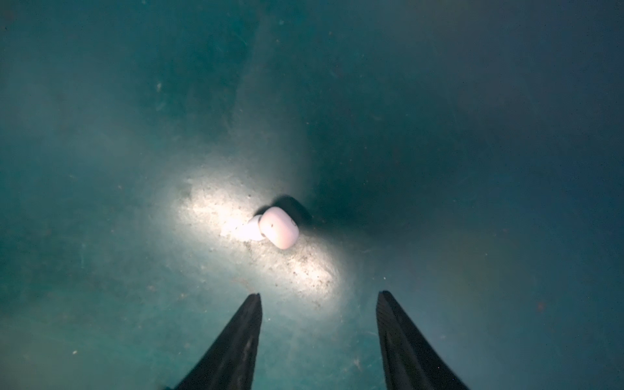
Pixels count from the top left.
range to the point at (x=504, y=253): 12.5 cm
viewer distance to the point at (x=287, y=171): 11.7 cm
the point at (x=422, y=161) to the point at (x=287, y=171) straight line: 7.2 cm
